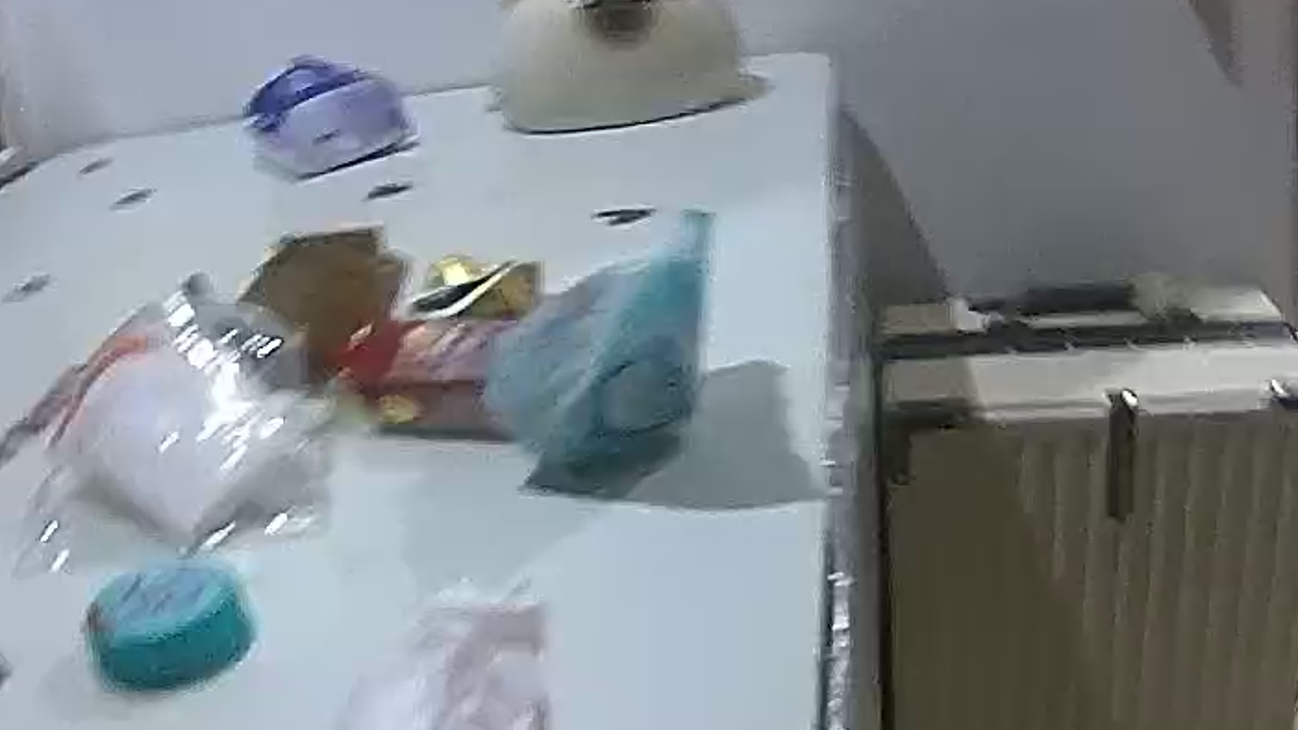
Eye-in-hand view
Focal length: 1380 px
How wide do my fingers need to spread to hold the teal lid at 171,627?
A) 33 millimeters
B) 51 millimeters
B)

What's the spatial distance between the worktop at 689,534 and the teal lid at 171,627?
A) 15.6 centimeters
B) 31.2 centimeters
A)

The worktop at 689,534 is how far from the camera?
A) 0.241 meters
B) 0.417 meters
B)

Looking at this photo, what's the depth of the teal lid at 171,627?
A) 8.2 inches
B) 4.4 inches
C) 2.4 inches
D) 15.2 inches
D)

